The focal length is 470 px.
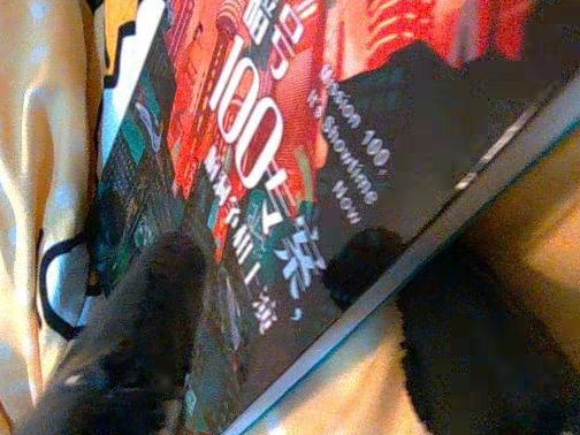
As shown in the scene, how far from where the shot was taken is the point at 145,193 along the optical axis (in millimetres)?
184

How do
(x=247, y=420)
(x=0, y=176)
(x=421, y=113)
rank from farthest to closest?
(x=0, y=176)
(x=247, y=420)
(x=421, y=113)

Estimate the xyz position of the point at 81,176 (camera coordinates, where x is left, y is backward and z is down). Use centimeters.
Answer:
(10.0, -21.5, -1.9)

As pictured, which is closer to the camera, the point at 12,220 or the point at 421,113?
the point at 421,113

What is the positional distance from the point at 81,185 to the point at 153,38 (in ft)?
0.263

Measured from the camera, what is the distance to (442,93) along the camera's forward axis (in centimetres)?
6.7

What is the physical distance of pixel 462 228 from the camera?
76 mm

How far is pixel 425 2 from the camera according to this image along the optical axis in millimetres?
70

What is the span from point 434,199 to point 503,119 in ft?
0.046

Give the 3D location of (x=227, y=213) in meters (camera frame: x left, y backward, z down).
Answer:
(0.018, -0.127, -0.001)

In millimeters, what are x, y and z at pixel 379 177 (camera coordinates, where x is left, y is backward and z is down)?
(-14, -76, -6)

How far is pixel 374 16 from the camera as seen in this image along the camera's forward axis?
79 mm

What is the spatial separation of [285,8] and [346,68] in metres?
0.030

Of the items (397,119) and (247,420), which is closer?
(397,119)

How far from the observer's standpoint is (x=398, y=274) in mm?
79

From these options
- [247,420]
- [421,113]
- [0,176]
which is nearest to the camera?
[421,113]

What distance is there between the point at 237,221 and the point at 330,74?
1.93 inches

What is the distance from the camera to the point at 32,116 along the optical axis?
0.206m

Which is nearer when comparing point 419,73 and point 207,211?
point 419,73

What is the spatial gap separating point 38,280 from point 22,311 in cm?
1.9

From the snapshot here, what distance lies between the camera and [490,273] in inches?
3.11

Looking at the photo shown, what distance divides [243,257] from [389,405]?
0.049 metres

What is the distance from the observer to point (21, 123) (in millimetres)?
205
